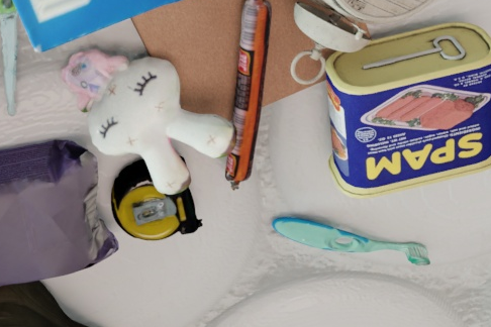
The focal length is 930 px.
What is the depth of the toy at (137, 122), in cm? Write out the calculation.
Opposite edges: (69, 58), (190, 179)
Actual size across the view ≈ 11.5 cm
Size in pixels = √((190 - 69)² + (179 - 58)²) = 171 px
Depth = focal length × actual size / size in pixels = 930 × 11.5 / 171 = 62.5 cm
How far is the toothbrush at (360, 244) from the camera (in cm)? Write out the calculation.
Opposite edges: (271, 225), (429, 258)
Actual size across the view ≈ 12.5 cm
Size in pixels = √((429 - 271)² + (258 - 225)²) = 161 px
Depth = focal length × actual size / size in pixels = 930 × 12.5 / 161 = 72.2 cm
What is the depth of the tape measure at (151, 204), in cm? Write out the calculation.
Opposite edges: (111, 200), (194, 201)
Actual size across the view ≈ 6.0 cm
Size in pixels = √((194 - 111)² + (201 - 200)²) = 83 px
Depth = focal length × actual size / size in pixels = 930 × 6.0 / 83 = 67.2 cm
